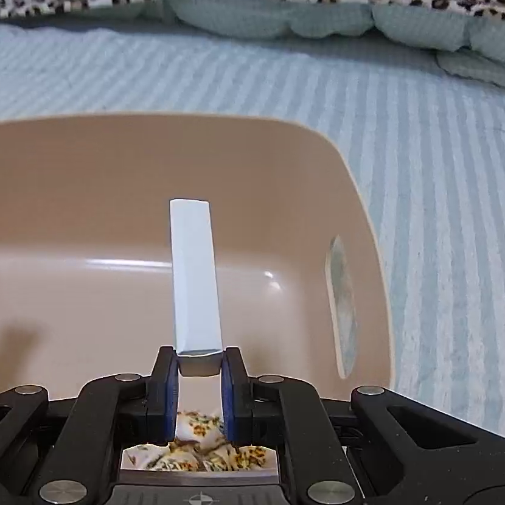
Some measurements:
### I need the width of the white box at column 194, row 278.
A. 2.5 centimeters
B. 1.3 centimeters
B. 1.3 centimeters

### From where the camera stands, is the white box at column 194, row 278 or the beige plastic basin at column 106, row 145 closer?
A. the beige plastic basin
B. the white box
B. the white box

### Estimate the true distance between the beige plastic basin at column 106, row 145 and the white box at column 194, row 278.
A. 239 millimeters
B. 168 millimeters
B. 168 millimeters

